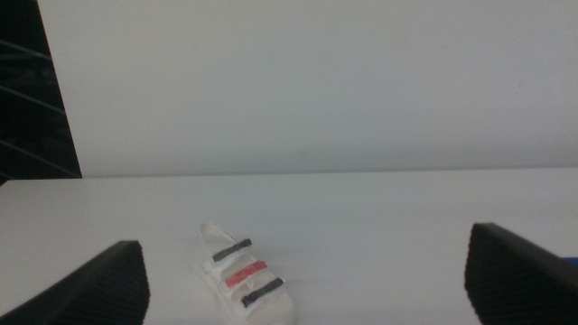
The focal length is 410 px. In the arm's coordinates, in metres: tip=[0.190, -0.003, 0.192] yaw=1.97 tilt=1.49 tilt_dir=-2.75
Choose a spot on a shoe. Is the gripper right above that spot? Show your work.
Shoe: pixel (244, 280)
Going straight down, the gripper lands: below the image
Error right in the image ≈ -0.036 m
Error up in the image ≈ 0.163 m
Image right, in the arm's axes = (cos(yaw), sin(yaw)) = (cos(1.97), sin(1.97)) = (-0.389, 0.921)
Image up, in the arm's axes = (-sin(yaw), cos(yaw)) = (-0.921, -0.389)
Move = error right · image right + error up · image up = -0.036 · (-0.389, 0.921) + 0.163 · (-0.921, -0.389) = (-0.136, -0.097) m
Goal = tip + move = (0.190, -0.003) + (-0.136, -0.097) = (0.054, -0.100) m
Length of the move = √((-0.136)² + (-0.097)²) = 0.167 m
Lined up (within 0.02 m)? 0.167 ≥ 0.02, so no
